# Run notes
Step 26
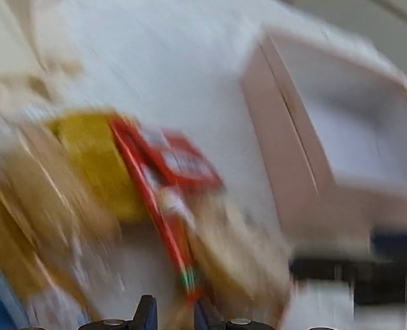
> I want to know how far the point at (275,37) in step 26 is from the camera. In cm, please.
35.8 cm.
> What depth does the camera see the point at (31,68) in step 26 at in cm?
29.1 cm.
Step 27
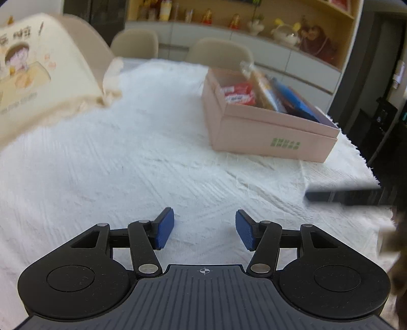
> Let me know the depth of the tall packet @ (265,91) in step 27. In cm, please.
28.7 cm.
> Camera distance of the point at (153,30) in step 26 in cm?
41.0 cm.
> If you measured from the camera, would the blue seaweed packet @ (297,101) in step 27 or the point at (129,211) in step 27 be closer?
The point at (129,211) in step 27.
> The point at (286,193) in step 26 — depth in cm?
27.5 cm.
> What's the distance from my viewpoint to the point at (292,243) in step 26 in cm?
27.5 cm.
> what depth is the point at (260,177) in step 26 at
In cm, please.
30.8 cm.
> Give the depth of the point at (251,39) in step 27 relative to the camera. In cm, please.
102.9 cm.
